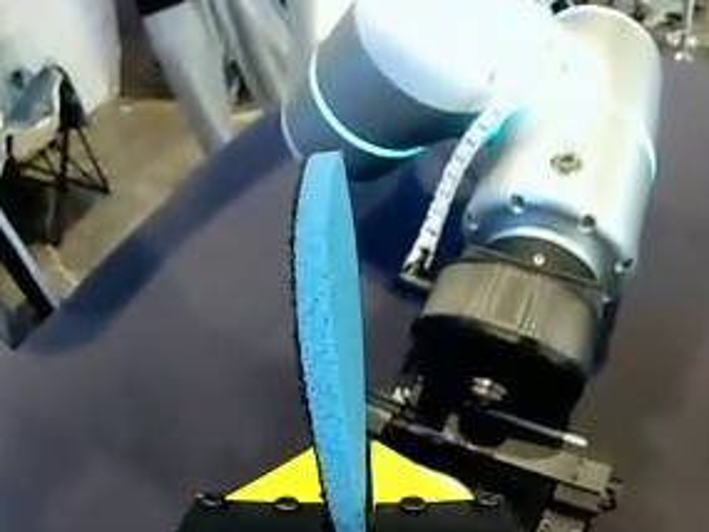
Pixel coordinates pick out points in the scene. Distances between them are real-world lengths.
1. Calculate the distance from the spot at pixel (543, 520) to the spot at pixel (118, 331).
13.0 inches.
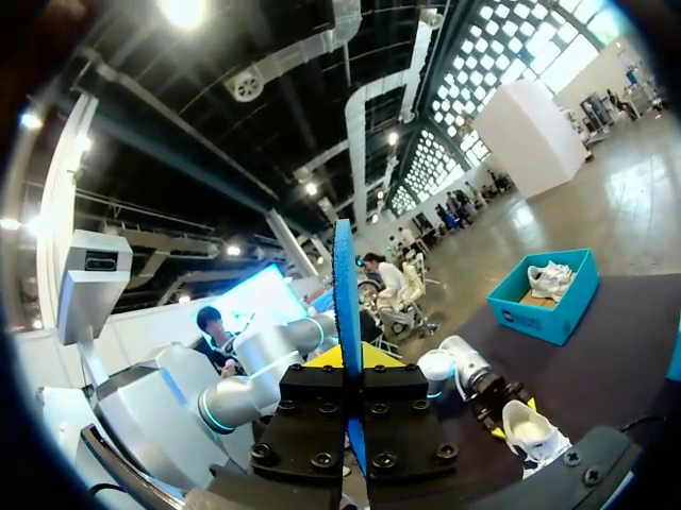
2. Calculate the distance from the spot at pixel (395, 307) to the spot at pixel (265, 380).
103.7 inches.
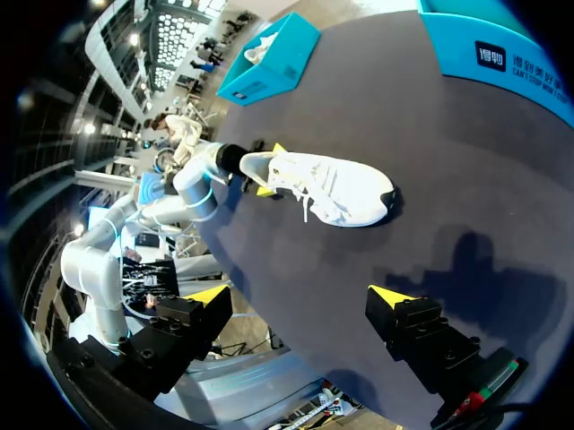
3. Calculate the distance from the spot at pixel (214, 78) to the spot at pixel (260, 89).
271.0 inches.
